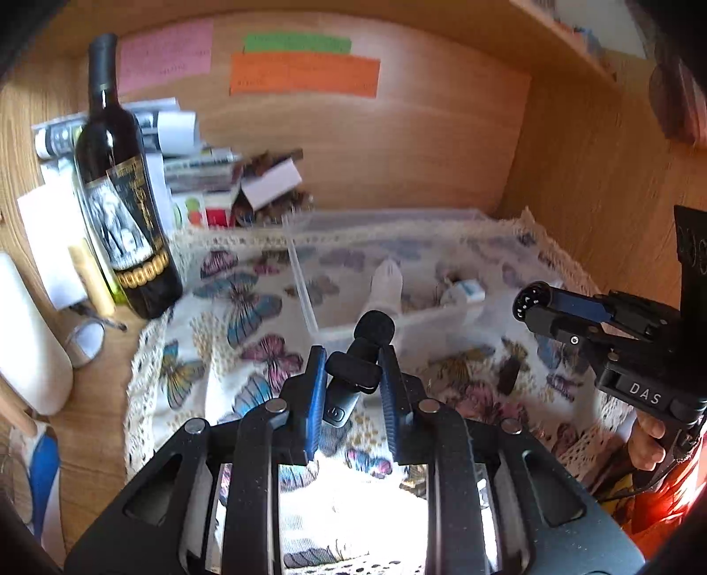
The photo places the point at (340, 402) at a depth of 114 mm.
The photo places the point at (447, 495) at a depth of 43 mm.
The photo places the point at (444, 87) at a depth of 334 mm.
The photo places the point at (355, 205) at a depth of 436 mm.
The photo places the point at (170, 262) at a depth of 236 mm.
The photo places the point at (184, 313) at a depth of 229 mm.
